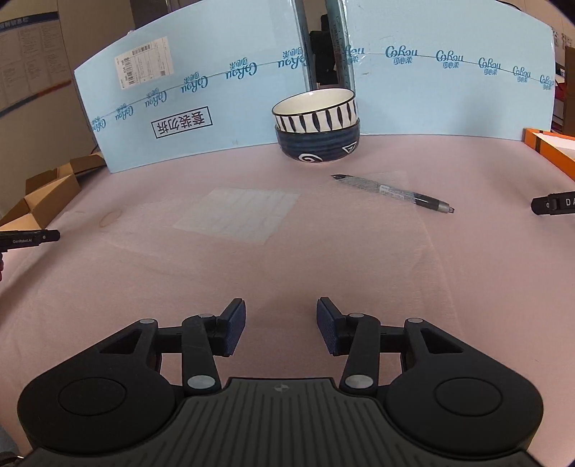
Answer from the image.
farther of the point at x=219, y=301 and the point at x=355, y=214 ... the point at x=355, y=214
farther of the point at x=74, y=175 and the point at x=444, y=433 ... the point at x=74, y=175
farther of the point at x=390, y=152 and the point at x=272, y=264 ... the point at x=390, y=152
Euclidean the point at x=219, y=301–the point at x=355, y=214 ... 145 mm
